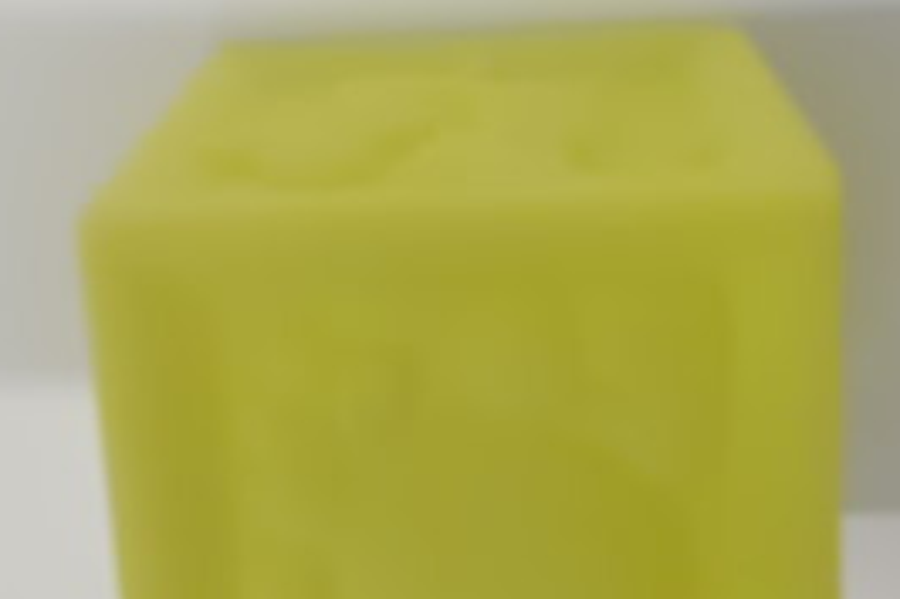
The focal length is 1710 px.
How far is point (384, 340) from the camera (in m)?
0.127
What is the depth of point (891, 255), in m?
0.174
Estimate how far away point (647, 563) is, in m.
0.131
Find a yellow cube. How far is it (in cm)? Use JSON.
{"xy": [468, 313], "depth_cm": 12.6}
